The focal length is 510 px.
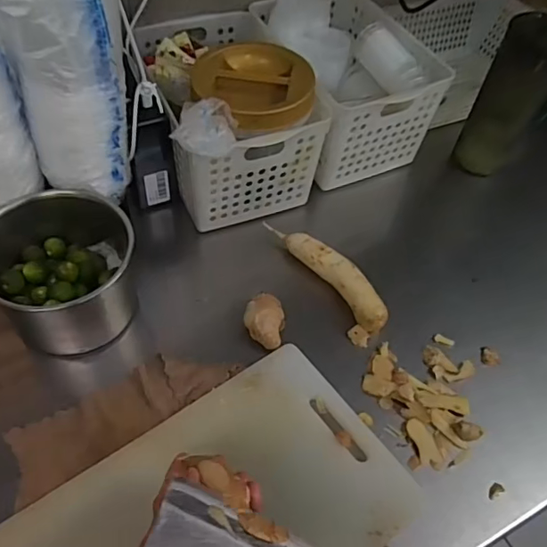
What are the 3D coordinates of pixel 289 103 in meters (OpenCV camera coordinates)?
(0.015, -0.178, 0.556)

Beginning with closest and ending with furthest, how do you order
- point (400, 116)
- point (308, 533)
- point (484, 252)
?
point (308, 533) → point (400, 116) → point (484, 252)

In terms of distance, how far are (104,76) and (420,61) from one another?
43.7 centimetres

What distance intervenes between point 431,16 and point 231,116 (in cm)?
56.2

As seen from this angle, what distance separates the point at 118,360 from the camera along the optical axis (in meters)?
0.584

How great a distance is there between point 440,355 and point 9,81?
1.707 ft

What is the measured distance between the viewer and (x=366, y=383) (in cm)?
54.0

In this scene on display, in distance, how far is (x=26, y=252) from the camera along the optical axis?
0.551 meters

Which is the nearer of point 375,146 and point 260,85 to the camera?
point 260,85

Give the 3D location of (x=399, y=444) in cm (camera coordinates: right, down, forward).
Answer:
(12.6, 17.2, 50.1)

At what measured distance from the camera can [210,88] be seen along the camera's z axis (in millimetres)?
583

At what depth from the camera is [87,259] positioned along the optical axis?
0.559 m

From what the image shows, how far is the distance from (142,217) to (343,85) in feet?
1.172

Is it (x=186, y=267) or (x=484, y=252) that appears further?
(x=484, y=252)

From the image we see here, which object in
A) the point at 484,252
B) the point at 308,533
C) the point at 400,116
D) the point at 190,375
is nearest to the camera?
the point at 308,533

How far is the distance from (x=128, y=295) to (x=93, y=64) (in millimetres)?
235

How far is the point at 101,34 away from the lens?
46.8 centimetres

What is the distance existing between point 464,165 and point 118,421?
0.615m

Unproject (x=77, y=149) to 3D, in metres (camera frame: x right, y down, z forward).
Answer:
(-0.196, -0.123, 0.508)

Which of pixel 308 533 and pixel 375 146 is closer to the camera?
pixel 308 533

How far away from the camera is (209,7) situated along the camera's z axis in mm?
711

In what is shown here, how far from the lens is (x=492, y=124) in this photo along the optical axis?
737mm

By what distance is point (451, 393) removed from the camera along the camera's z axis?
0.536 meters
